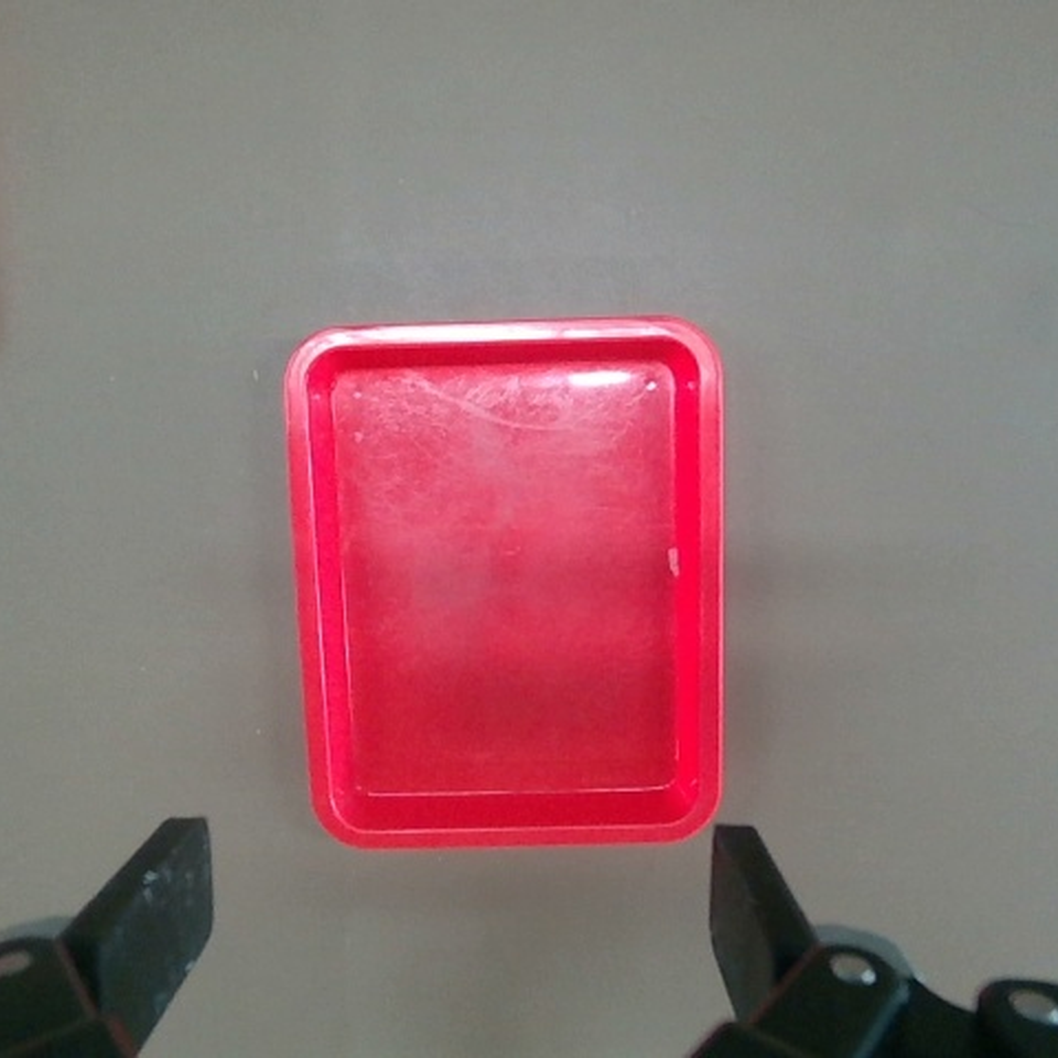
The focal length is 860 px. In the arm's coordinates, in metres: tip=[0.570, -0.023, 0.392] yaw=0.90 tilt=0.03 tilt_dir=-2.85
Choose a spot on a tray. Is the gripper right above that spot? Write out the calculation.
Tray: pixel (497, 596)
Spot straight below the gripper: (517, 563)
Offset right in the picture ≈ -0.013 m
Offset up in the picture ≈ -0.022 m
Picture right, in the arm's axes = (cos(yaw), sin(yaw)) = (cos(0.90), sin(0.90)) = (0.622, 0.783)
Picture up, in the arm's axes = (-sin(yaw), cos(yaw)) = (-0.783, 0.622)
Move = offset right * picture right + offset up * picture up = -0.013 * (0.622, 0.783) + (-0.022) * (-0.783, 0.622) = (0.009, -0.024) m
New position = tip + move = (0.570, -0.023) + (0.009, -0.024) = (0.579, -0.047) m
Length of the move = sqrt(0.009^2 + (-0.024)^2) = 0.026 m
Lined up (within 0.02 m)? 0.026 >= 0.02, so no
